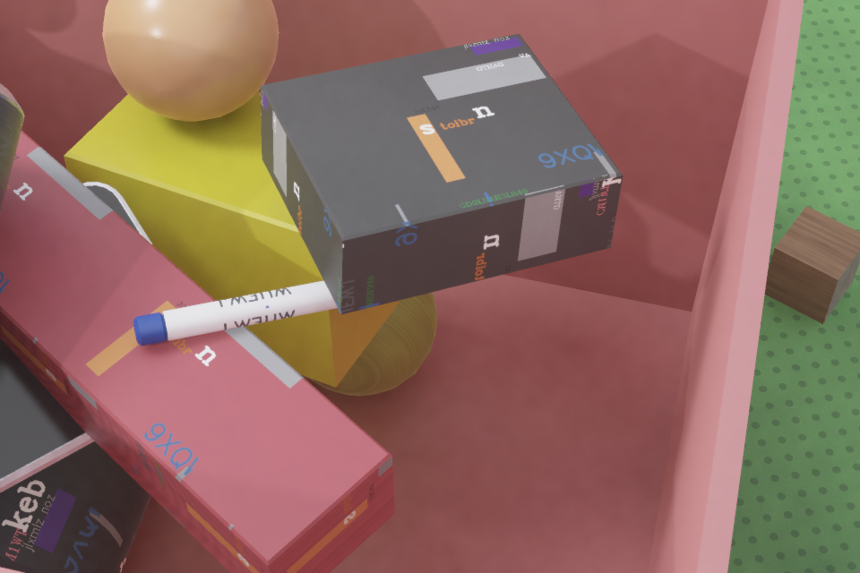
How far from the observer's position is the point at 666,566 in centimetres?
47.9

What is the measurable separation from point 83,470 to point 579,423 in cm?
19.5

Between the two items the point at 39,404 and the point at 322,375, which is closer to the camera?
the point at 39,404

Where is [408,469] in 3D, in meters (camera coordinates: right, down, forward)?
(-0.008, 0.069, 0.627)

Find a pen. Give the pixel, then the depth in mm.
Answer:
(232, 312), 471 mm

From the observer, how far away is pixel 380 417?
0.641 metres

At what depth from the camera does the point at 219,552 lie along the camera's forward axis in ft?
1.532

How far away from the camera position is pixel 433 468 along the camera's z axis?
2.057 feet

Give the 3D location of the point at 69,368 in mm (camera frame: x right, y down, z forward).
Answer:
(-101, 23, 468)

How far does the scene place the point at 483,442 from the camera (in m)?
0.635

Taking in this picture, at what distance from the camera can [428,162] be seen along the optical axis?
473 mm

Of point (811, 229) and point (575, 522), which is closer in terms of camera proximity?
point (575, 522)

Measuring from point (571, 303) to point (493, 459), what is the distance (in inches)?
3.32

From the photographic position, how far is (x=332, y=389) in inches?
24.73

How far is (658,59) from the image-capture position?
0.582 metres

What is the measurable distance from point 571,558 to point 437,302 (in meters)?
0.128

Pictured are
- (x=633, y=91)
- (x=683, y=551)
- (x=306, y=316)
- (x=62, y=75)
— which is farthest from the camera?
(x=62, y=75)

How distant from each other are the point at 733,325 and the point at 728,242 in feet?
0.333
